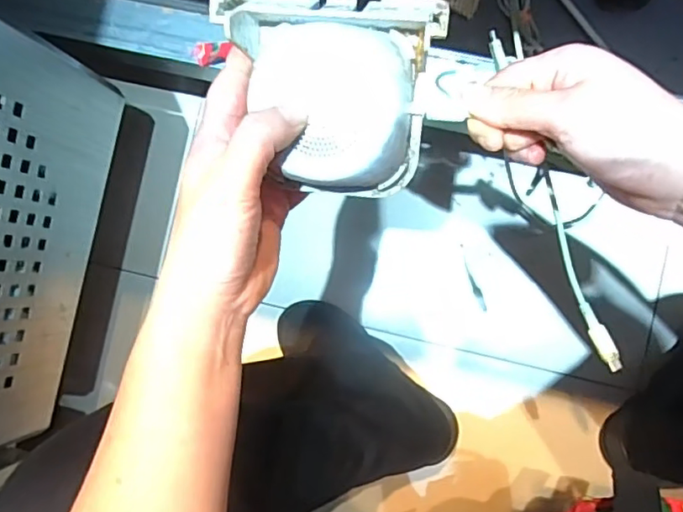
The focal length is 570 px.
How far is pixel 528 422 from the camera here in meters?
0.682

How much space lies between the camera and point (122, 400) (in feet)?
0.924

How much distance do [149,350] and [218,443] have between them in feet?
0.192

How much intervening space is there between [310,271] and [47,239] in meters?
0.301

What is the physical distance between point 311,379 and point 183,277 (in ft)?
0.931

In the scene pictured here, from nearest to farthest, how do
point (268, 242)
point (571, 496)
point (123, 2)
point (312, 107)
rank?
point (312, 107) → point (268, 242) → point (123, 2) → point (571, 496)

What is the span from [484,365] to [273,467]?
0.365m

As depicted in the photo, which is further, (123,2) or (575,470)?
(575,470)

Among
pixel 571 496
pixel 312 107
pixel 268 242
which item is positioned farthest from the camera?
pixel 571 496

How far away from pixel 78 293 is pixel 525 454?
532 mm

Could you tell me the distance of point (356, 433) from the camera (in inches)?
19.71

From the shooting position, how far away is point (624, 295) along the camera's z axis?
661 mm

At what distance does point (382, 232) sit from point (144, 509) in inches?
19.32

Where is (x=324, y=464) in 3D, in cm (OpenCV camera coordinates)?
(-1.3, 17.2, 46.9)

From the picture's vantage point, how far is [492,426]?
688 mm

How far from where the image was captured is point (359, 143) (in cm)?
26.6

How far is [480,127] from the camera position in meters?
0.287

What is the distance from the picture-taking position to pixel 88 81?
516mm

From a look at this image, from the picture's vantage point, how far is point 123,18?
1.857ft

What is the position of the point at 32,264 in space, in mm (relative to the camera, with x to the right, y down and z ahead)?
(-264, 8, 498)

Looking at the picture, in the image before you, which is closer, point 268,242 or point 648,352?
point 268,242

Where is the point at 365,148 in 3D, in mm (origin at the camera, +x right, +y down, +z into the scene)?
(11, -51, 266)

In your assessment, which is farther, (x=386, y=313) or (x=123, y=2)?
(x=386, y=313)
